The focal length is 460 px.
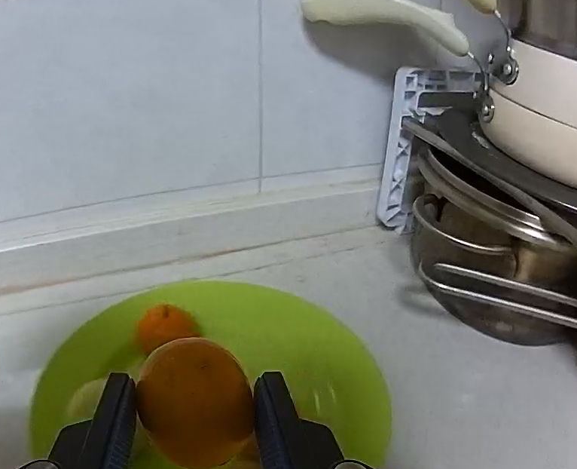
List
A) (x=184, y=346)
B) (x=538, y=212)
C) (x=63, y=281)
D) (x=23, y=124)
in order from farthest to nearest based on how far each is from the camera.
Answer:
(x=63, y=281)
(x=23, y=124)
(x=538, y=212)
(x=184, y=346)

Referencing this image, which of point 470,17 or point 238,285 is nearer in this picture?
point 238,285

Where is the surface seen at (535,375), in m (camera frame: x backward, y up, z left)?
(-0.322, -0.105, -0.202)

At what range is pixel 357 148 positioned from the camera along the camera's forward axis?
0.45 meters

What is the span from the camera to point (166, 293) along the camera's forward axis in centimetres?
34.1

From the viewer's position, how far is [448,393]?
0.30 metres

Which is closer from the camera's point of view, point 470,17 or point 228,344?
point 228,344

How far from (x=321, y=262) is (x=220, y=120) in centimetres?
15.5

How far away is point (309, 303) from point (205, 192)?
0.14m

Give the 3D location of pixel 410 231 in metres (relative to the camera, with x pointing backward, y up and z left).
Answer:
(-0.477, 0.004, -0.129)

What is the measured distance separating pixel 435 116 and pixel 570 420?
27.3cm

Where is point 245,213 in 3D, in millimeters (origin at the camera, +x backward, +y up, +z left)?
(-413, 19, 38)

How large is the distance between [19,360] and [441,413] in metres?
0.30

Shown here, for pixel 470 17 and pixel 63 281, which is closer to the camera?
pixel 63 281

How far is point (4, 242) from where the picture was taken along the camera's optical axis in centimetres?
33.8

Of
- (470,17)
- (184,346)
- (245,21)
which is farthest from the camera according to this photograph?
(470,17)

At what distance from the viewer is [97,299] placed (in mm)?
358

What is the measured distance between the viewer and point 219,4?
32.5 centimetres

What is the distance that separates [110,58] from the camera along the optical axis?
1.021 feet

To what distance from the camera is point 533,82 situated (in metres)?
0.28

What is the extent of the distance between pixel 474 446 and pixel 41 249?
14.33 inches

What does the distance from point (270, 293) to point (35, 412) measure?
0.618 feet

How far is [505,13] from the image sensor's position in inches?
11.97
